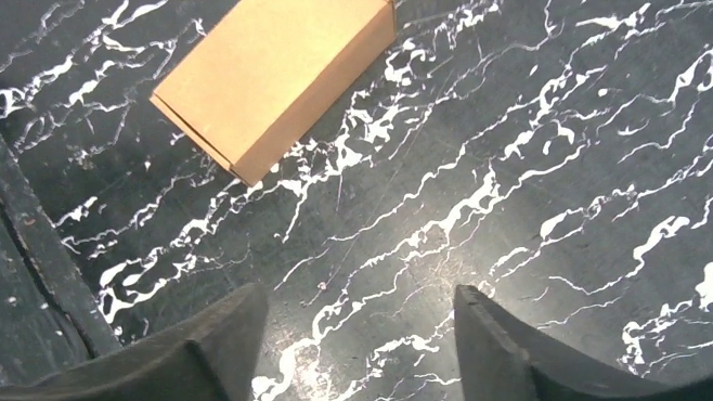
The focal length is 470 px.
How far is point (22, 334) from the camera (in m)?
0.390
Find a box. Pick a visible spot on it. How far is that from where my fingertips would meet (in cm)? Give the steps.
Where the fingertips would meet: pixel (356, 294), depth ≈ 14.9 cm
Box: pixel (289, 49), depth ≈ 35.8 cm
Forward = object depth − fingertip depth = 35.8 − 14.9 = 20.9 cm
Right of the fingertips ≈ -6.2 cm
Down from the fingertips ≈ -16.2 cm
Distance = √(forward² + right² + down²) = √(20.9² + (-6.2)² + (-16.2)²) = 27.2 cm
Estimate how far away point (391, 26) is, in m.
0.387
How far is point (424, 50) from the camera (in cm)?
40.5
